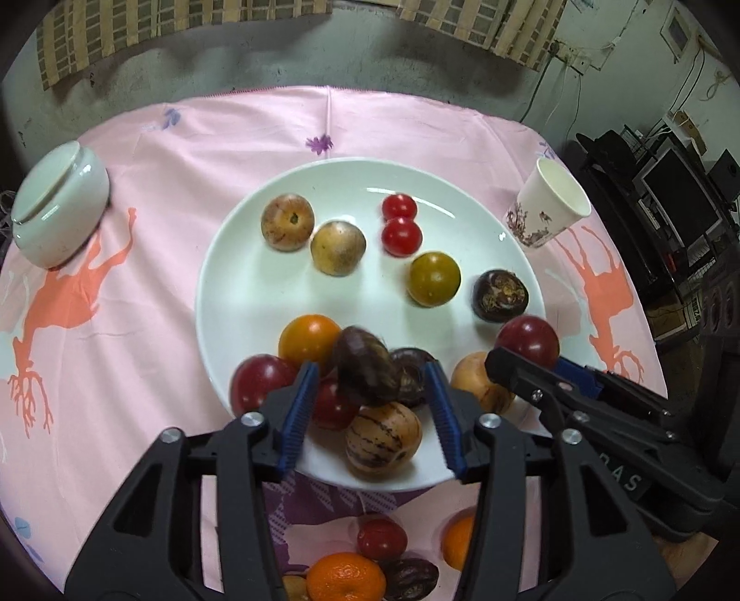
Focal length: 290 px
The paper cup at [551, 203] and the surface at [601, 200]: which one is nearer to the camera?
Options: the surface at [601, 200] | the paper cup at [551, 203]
the paper cup at [551, 203]
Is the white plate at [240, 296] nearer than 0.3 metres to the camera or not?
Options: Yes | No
Yes
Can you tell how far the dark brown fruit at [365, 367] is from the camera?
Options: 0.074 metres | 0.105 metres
0.105 metres
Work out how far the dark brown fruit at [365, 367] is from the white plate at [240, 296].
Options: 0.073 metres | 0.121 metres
0.121 metres
